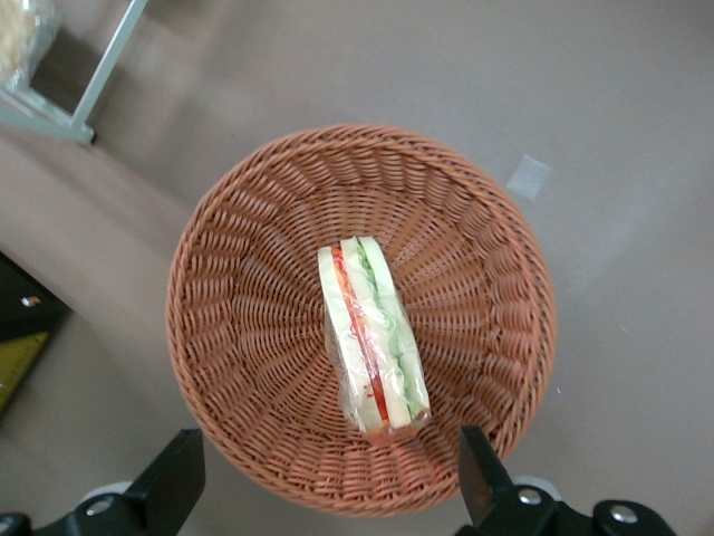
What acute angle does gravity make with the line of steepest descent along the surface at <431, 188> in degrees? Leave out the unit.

27

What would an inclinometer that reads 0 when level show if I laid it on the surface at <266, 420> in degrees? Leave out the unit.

62

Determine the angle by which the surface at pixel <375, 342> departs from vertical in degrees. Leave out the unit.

51

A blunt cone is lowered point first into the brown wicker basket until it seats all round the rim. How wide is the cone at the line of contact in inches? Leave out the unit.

10.8

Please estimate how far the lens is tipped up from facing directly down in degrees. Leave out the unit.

9

